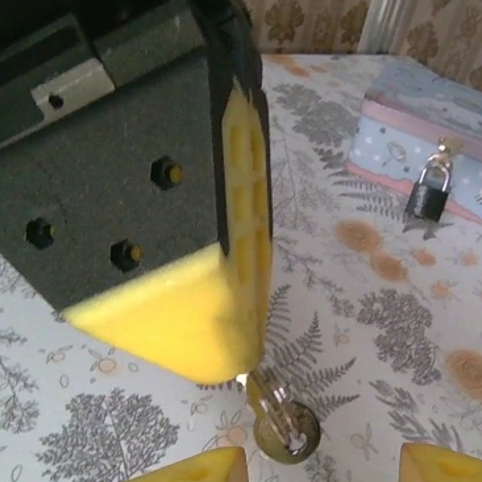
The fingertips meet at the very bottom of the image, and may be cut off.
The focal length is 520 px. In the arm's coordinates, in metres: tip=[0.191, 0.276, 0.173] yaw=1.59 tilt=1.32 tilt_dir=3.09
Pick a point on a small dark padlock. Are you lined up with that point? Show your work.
Small dark padlock: pixel (427, 199)
Going straight down, the gripper lands: below the picture
Gap right in the picture ≈ 0.135 m
Gap up in the picture ≈ 0.345 m
Picture right, in the arm's axes = (cos(yaw), sin(yaw)) = (cos(1.59), sin(1.59)) = (-0.019, 1.000)
Picture up, in the arm's axes = (-sin(yaw), cos(yaw)) = (-1.000, -0.019)
Move = gap right · picture right + gap up · picture up = 0.135 · (-0.019, 1.000) + 0.345 · (-1.000, -0.019) = (-0.348, 0.128) m
Target = tip + move = (0.191, 0.276) + (-0.348, 0.128) = (-0.157, 0.404) m
Distance to move = √((-0.348)² + 0.128²) = 0.371 m
Lined up (within 0.02 m)? 0.371 ≥ 0.02, so no
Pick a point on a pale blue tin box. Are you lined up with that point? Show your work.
Pale blue tin box: pixel (412, 107)
Going straight down, the gripper lands: below the picture
Gap right in the picture ≈ 0.110 m
Gap up in the picture ≈ 0.404 m
Picture right, in the arm's axes = (cos(yaw), sin(yaw)) = (cos(1.59), sin(1.59)) = (-0.019, 1.000)
Picture up, in the arm's axes = (-sin(yaw), cos(yaw)) = (-1.000, -0.019)
Move = gap right · picture right + gap up · picture up = 0.110 · (-0.019, 1.000) + 0.404 · (-1.000, -0.019) = (-0.406, 0.102) m
Target = tip + move = (0.191, 0.276) + (-0.406, 0.102) = (-0.215, 0.378) m
Distance to move = √((-0.406)² + 0.102²) = 0.419 m
Lined up (within 0.02 m)? 0.419 ≥ 0.02, so no
